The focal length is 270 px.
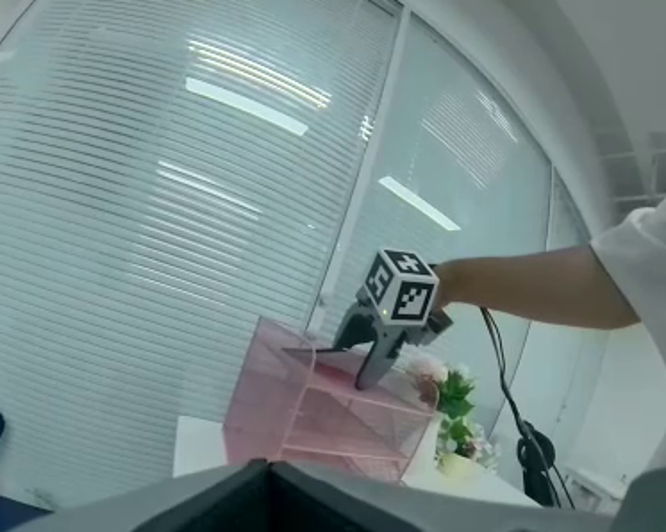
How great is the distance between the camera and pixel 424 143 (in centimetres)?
91.2

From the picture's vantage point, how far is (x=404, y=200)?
84.3 cm

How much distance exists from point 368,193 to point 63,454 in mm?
1076

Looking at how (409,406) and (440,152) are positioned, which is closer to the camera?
(409,406)

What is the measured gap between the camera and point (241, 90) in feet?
2.124

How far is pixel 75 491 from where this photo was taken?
0.324m

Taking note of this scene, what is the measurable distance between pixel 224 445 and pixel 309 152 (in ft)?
2.433

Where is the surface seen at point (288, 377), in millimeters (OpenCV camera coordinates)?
(-57, 149, 338)

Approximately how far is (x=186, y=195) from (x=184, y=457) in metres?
0.562

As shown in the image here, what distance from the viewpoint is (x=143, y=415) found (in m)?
0.459

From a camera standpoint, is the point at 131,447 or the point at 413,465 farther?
the point at 413,465

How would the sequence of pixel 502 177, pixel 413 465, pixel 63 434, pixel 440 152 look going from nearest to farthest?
pixel 63 434
pixel 413 465
pixel 440 152
pixel 502 177

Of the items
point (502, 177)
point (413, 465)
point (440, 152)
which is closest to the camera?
point (413, 465)

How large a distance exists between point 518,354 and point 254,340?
48.23 inches

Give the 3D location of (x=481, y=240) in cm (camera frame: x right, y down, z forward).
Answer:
(55.6, -11.3, 101.8)

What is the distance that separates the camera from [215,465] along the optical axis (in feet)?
1.209

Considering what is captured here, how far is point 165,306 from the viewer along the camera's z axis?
1.701 ft

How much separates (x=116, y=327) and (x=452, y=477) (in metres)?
1.052

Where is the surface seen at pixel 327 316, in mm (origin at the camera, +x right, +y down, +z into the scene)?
(-12, 130, 693)

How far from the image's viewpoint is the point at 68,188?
432 millimetres

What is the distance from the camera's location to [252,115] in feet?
2.148

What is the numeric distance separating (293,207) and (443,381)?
1.916ft
